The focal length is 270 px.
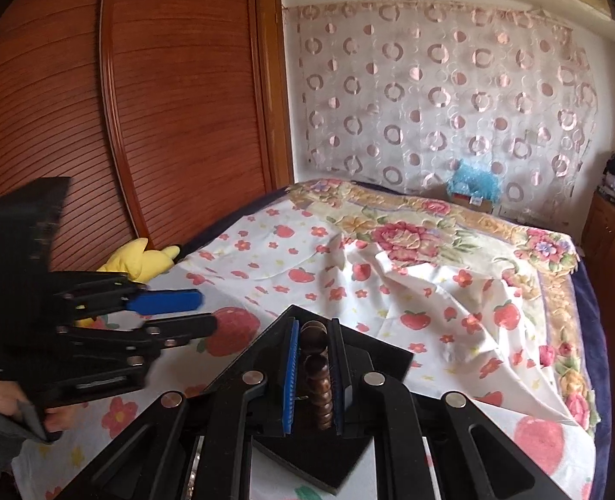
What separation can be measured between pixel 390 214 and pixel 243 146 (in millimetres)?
724

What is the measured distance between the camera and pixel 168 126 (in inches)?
30.11

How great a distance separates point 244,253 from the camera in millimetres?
820

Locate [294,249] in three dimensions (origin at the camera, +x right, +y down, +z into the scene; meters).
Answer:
(-0.043, -0.002, 0.901)

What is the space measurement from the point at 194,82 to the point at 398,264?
38.81 inches

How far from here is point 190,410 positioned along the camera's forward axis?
6.6 centimetres

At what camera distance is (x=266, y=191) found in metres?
1.32

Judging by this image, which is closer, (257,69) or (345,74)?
(257,69)

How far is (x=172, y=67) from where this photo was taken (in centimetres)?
68.1

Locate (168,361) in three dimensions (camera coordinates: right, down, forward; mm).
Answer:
(-167, 130, 263)

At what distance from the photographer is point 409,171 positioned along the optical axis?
1.80 metres

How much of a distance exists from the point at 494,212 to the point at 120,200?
2.04m

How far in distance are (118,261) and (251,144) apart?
2.730ft

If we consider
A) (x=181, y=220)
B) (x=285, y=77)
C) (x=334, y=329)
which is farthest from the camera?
(x=285, y=77)

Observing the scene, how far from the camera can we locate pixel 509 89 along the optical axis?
42.65 inches

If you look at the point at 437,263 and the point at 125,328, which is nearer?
the point at 125,328

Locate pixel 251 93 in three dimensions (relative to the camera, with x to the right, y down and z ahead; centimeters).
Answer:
(-25.9, -71.4, 103.8)

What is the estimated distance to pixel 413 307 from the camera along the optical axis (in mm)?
643

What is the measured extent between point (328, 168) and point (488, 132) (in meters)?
1.31

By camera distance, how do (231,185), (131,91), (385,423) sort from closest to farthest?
1. (385,423)
2. (131,91)
3. (231,185)

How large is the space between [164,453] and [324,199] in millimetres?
1205

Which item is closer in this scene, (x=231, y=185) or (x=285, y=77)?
(x=231, y=185)

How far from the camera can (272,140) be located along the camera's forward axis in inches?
48.84
